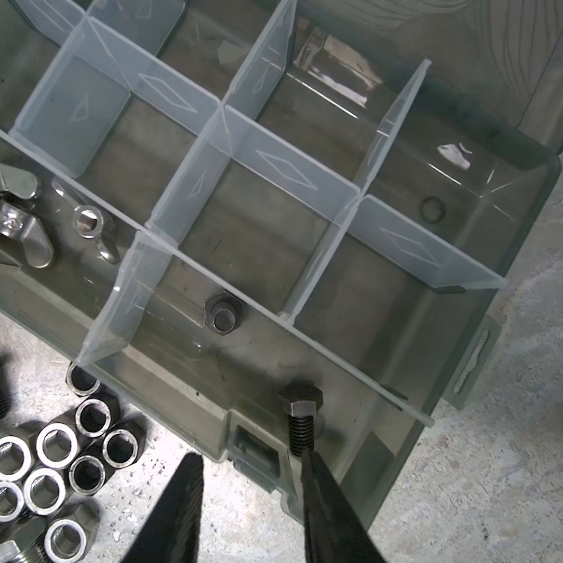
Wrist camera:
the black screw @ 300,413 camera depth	16.9 centimeters.
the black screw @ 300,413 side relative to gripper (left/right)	Right.
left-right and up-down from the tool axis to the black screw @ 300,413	Right by 2.8 centimeters, then down by 4.5 centimeters.
